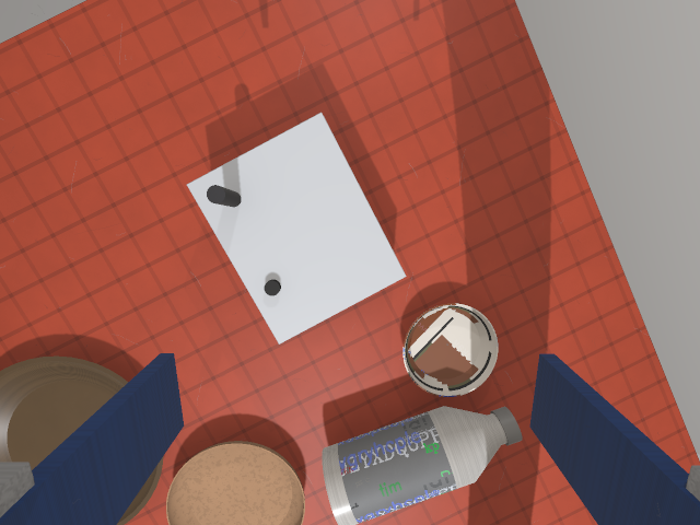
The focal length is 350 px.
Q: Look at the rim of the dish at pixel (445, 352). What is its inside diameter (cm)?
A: 8.6
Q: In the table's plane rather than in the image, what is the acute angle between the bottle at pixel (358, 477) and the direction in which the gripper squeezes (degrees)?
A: 18
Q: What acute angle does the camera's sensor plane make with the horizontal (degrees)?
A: 7
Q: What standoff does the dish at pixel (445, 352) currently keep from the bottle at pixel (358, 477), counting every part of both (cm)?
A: 0.8
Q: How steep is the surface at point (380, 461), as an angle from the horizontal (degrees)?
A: 48
